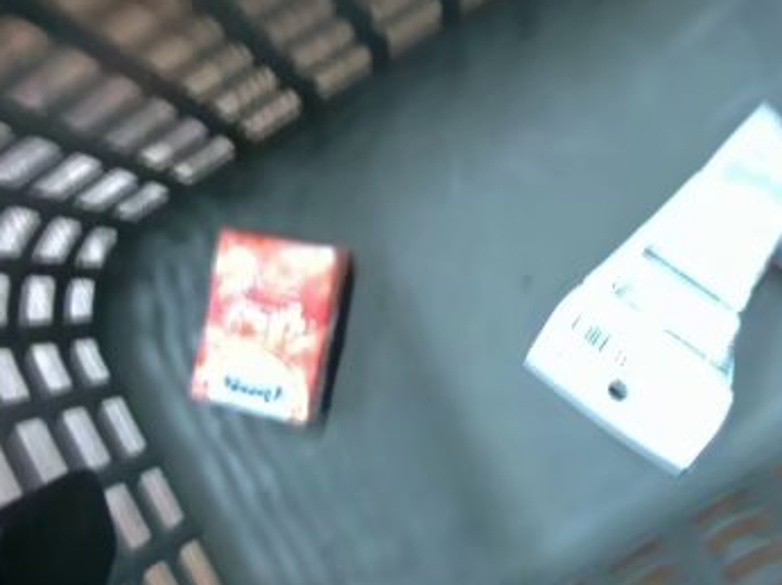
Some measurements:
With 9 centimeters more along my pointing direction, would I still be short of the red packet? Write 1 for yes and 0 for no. 1
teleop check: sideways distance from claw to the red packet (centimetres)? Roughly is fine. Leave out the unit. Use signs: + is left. 9
